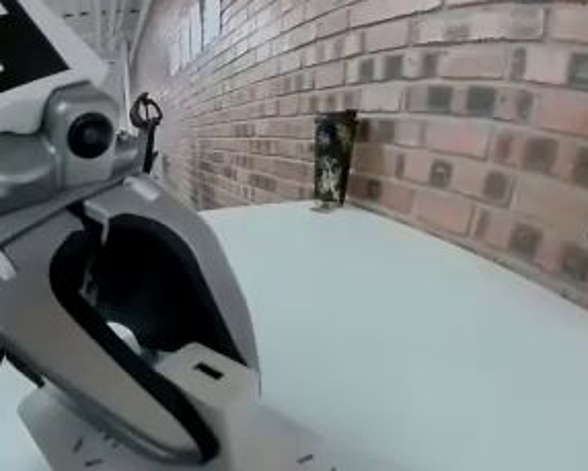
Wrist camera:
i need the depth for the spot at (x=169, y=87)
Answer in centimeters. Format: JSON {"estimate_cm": 236.6}
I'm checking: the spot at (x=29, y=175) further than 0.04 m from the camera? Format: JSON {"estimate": true}
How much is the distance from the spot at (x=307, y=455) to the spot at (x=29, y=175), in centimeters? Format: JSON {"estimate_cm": 16.7}
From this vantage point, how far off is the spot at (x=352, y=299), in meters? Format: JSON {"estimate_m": 0.295}
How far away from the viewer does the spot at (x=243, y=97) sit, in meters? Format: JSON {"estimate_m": 1.180}
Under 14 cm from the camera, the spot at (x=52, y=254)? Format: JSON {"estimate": true}
